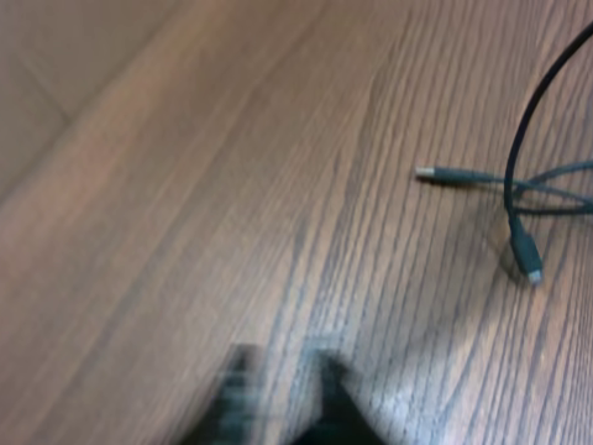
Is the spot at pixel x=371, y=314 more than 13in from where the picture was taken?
nope
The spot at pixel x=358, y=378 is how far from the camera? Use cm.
23.0cm
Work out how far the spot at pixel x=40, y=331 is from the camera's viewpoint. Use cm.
27.2cm
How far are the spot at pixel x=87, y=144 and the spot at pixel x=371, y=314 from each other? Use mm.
293mm
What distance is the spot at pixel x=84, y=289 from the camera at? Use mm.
284mm
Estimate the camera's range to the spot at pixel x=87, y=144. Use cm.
36.2cm
